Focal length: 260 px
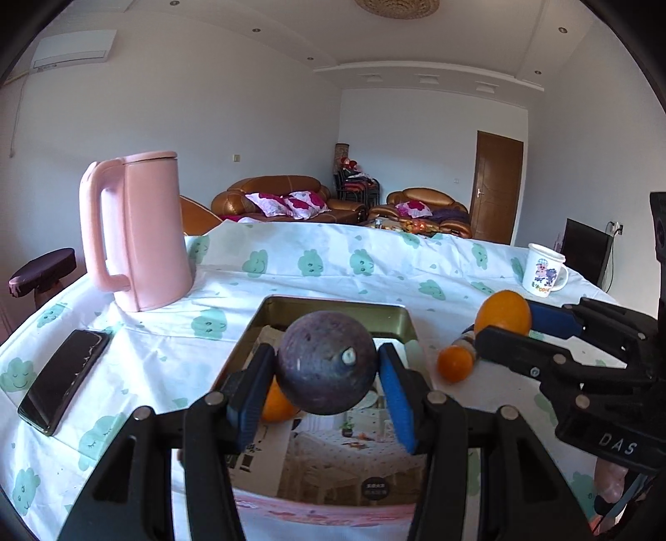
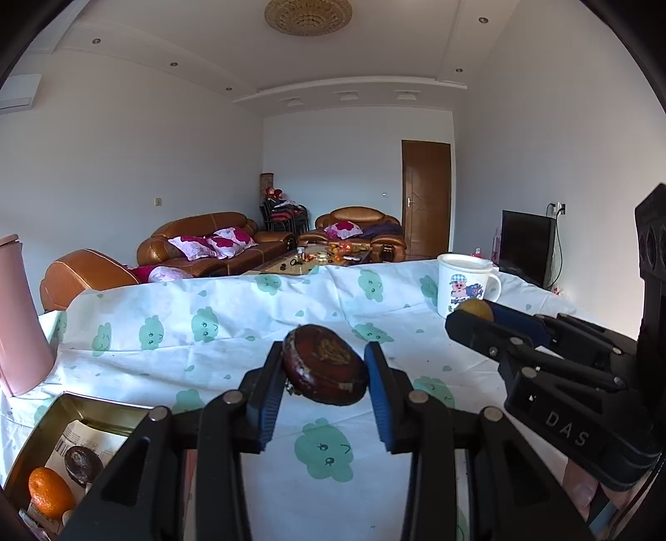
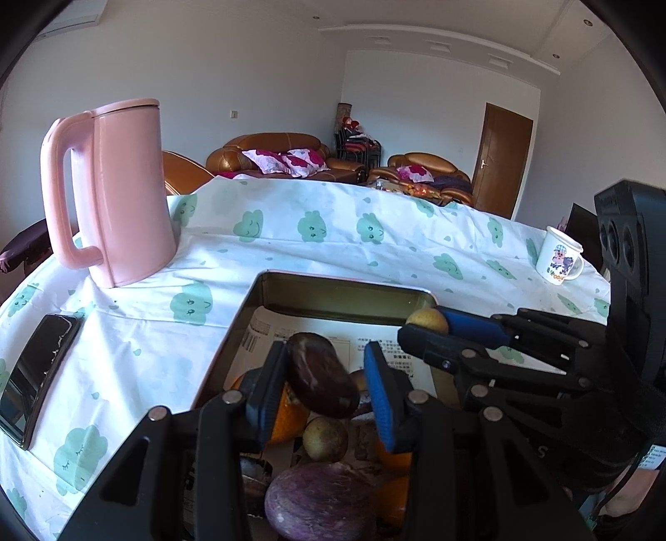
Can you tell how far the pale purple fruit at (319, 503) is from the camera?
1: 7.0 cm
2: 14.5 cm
1

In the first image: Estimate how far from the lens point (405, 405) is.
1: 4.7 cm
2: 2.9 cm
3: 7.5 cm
3

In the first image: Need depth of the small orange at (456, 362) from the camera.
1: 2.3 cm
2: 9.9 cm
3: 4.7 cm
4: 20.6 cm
4

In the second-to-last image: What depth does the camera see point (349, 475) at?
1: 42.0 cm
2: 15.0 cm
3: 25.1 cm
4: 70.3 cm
2

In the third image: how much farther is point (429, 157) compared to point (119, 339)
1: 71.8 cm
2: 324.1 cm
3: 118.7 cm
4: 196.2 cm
2

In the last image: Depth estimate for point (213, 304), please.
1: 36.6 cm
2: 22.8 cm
2

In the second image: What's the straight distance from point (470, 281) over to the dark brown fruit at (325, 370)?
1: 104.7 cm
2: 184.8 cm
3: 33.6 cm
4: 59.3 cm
3

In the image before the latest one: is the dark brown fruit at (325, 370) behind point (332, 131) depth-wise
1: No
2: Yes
1

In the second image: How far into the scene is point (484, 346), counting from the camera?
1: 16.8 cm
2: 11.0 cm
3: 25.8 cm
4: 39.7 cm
2

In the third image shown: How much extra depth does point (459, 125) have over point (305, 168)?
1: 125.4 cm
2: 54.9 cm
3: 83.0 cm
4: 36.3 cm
2

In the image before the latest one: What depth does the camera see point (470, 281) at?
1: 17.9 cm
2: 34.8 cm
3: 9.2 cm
2

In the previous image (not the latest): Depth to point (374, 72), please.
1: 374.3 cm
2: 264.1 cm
2

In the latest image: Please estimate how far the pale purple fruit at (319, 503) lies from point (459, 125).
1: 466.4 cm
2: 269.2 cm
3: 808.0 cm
1

